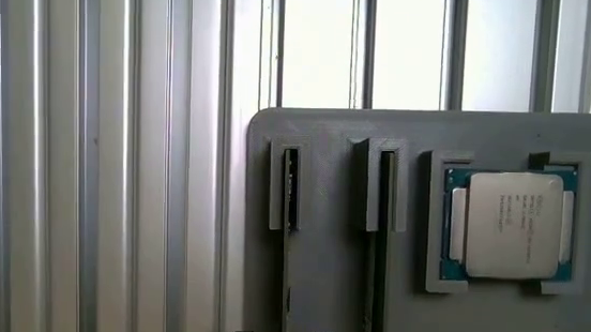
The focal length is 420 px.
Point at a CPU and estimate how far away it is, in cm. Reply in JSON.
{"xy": [508, 226], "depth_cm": 16.6}
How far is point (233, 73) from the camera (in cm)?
18.4
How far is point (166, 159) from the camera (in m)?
0.187
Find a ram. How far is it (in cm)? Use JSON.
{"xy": [286, 285], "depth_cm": 16.6}
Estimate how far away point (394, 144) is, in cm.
15.5
